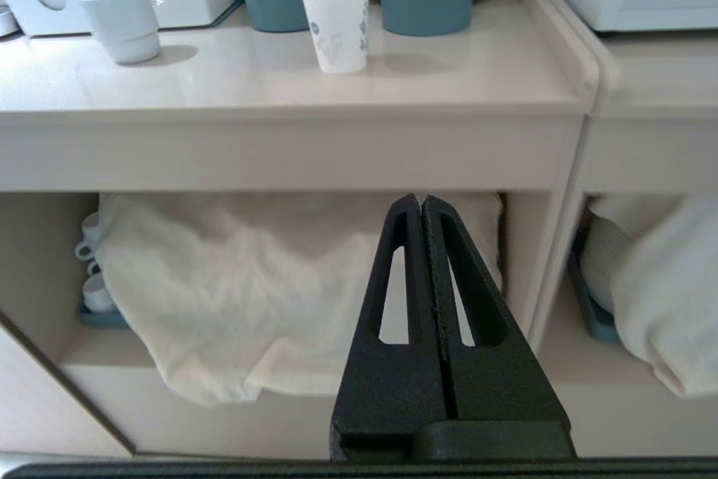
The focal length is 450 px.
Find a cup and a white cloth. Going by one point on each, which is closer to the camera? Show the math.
Cup: at (119, 11), depth ≈ 50.1 cm
White cloth: at (237, 267), depth ≈ 74.0 cm
Compare the depths: 50.1 < 74.0
Closer to the camera: cup
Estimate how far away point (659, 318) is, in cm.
70.4
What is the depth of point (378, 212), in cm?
72.2
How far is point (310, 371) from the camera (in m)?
0.757
